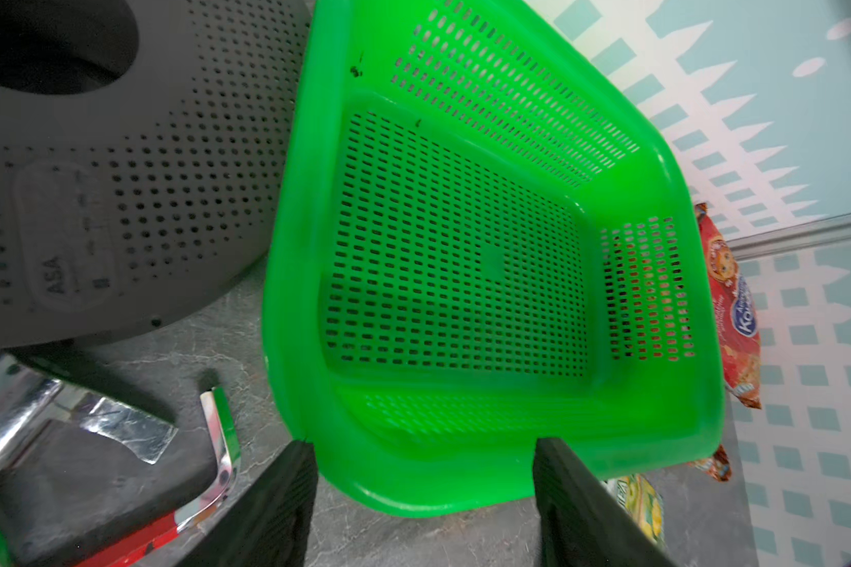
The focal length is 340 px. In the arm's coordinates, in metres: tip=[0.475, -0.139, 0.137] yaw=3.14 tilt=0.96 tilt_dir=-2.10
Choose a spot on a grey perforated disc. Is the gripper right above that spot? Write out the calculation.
Grey perforated disc: at (43, 214)
Spot straight below the gripper: (371, 447)
Error right in the picture ~ -0.099 m
Error up in the picture ~ 0.065 m
Picture right, in the arm's axes = (cos(yaw), sin(yaw)) = (cos(3.14), sin(3.14)) = (-1.000, 0.002)
Picture up, in the arm's axes = (-sin(yaw), cos(yaw)) = (-0.002, -1.000)
Move = error right * picture right + error up * picture up = -0.099 * (-1.000, 0.002) + 0.065 * (-0.002, -1.000) = (0.099, -0.065) m
New position = tip + move = (0.475, -0.139) + (0.099, -0.065) = (0.574, -0.204) m
Length of the move = sqrt(0.099**2 + (-0.065)**2) = 0.118 m
Lined up (within 0.02 m)? 0.118 >= 0.02, so no
